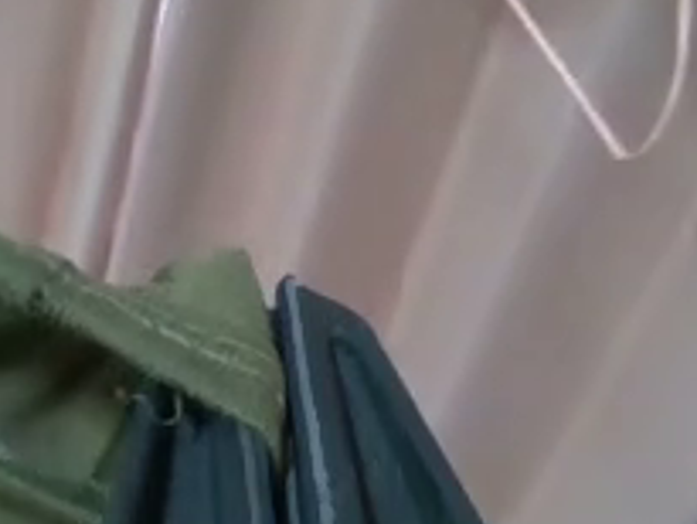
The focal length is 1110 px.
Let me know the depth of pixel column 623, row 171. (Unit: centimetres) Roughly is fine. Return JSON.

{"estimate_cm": 88}

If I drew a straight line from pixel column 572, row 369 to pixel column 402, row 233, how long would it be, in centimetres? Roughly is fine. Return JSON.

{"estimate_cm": 18}

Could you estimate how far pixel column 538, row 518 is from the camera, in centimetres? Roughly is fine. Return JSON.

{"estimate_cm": 104}

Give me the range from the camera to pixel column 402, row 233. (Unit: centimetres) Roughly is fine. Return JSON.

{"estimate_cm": 96}

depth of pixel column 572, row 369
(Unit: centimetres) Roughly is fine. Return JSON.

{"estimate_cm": 96}

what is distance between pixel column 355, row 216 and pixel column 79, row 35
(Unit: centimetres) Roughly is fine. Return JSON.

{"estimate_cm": 30}

